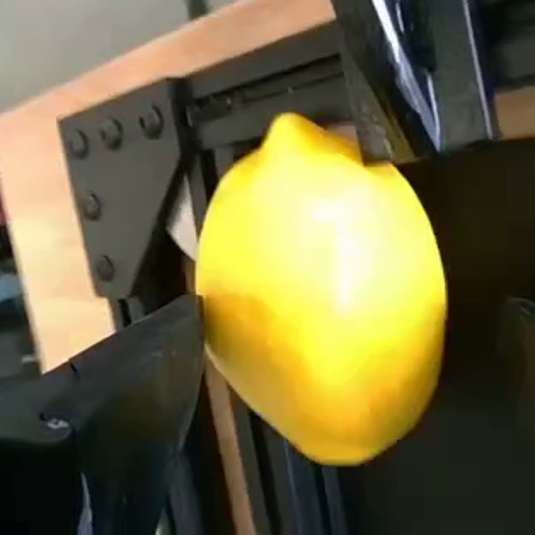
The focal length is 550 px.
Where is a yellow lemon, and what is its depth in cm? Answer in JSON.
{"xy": [319, 270], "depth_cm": 10.2}
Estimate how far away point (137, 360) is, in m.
0.086
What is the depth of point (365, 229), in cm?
10.3
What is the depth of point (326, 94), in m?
0.122
